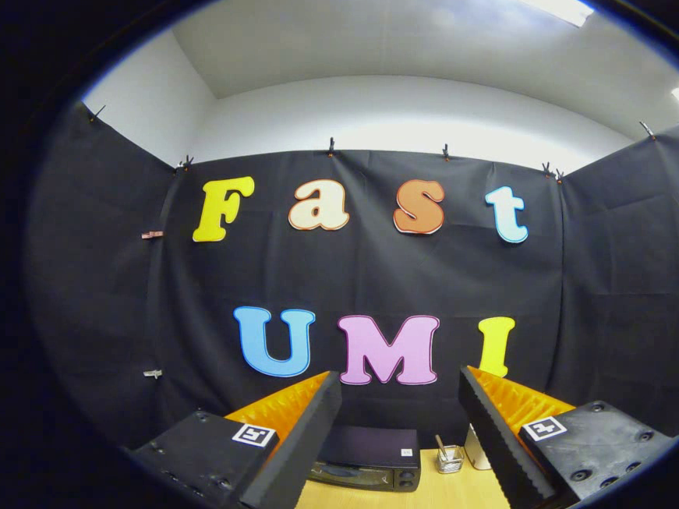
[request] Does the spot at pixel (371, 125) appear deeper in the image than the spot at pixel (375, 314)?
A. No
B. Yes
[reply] B
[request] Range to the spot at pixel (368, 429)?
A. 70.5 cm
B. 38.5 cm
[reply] A
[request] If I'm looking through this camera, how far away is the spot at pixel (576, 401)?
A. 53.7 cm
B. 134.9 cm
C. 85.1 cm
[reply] A
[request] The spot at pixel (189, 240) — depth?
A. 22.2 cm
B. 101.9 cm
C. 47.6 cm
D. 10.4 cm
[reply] B
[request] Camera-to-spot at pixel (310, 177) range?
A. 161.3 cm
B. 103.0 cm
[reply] B
